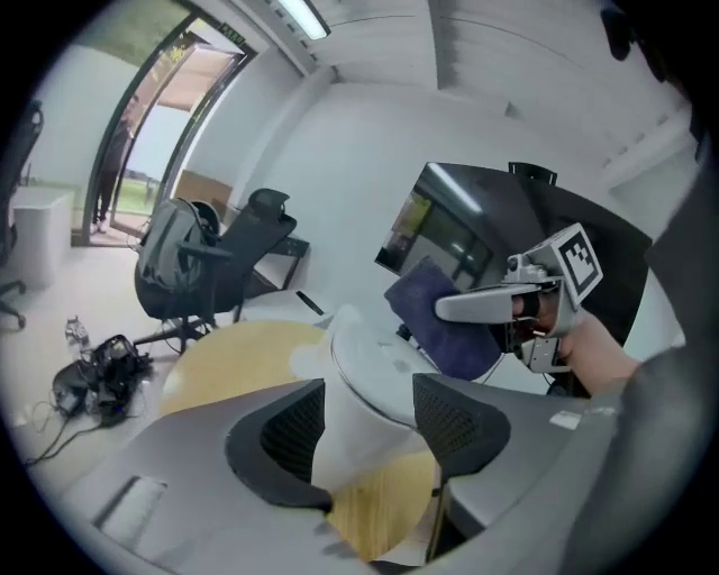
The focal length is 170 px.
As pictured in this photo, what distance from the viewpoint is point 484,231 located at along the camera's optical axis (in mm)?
616

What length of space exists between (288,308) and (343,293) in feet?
1.447

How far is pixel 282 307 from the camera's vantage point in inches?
38.86

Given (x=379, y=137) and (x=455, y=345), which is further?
(x=379, y=137)

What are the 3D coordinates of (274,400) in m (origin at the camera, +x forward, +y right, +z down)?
(0.072, -0.045, 0.057)

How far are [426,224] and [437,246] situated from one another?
142 millimetres

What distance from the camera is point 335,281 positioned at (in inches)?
51.74

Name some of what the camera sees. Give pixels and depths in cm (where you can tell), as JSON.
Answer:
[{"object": "kettle", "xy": [371, 365]}, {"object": "cloth", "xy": [444, 320], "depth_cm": 16.2}]

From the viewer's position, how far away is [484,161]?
88.2 centimetres

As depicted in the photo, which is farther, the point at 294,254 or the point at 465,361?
the point at 294,254

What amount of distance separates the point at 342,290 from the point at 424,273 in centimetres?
115.0

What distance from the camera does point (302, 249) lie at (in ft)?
4.331

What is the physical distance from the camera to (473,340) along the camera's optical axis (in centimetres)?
15.1

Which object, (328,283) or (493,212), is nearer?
(493,212)

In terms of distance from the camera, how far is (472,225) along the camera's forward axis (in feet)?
2.143

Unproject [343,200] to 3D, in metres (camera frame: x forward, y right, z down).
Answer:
(1.256, -0.162, -0.707)

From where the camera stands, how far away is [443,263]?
73.1cm

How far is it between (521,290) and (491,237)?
655mm
